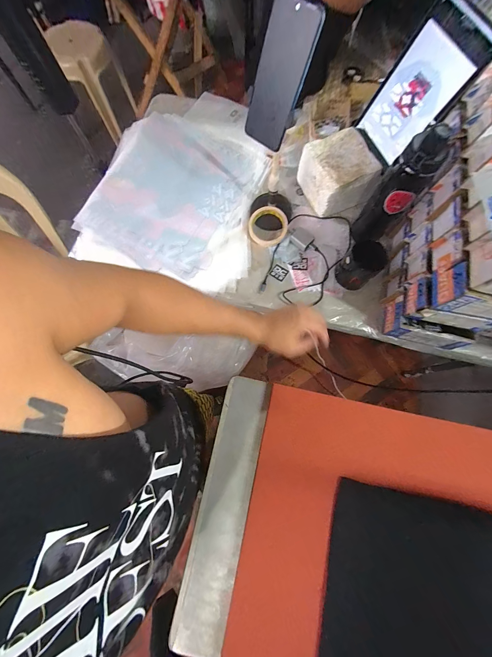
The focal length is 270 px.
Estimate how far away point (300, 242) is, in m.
0.659
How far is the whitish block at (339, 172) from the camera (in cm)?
67.2
